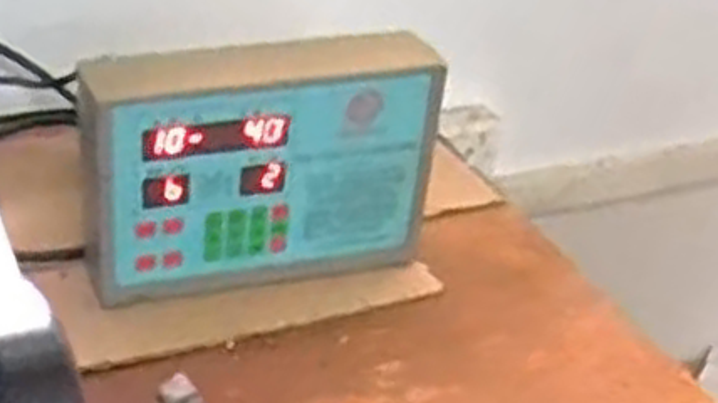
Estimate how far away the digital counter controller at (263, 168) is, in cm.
77.2
